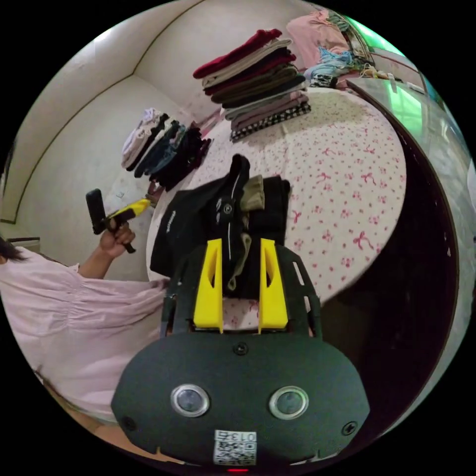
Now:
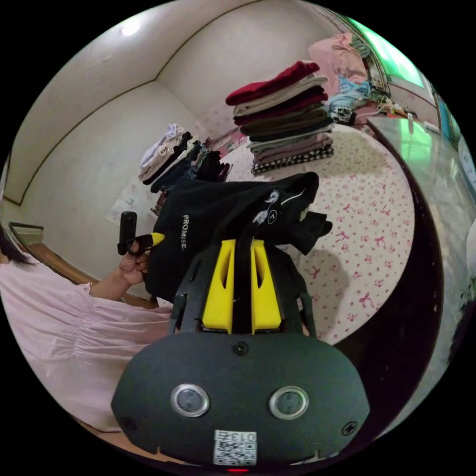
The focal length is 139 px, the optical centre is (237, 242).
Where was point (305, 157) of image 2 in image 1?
[281, 116]
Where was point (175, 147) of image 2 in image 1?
[152, 129]
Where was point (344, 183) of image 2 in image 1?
[322, 132]
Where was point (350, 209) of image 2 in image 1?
[329, 152]
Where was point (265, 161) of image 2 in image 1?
[242, 127]
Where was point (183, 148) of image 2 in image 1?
[161, 128]
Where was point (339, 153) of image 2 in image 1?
[316, 109]
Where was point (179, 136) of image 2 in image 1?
[156, 118]
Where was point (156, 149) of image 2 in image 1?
[134, 134]
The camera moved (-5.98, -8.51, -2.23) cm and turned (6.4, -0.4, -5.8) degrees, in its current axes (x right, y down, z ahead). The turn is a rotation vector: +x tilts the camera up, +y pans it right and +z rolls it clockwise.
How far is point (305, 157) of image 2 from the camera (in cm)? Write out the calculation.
Same point in image 1: (281, 116)
Lens distortion: too large to triangulate
Depth: about 51.1 cm
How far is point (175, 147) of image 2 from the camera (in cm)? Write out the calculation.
Same point in image 1: (152, 129)
Lens distortion: too large to triangulate
Depth: about 65.7 cm
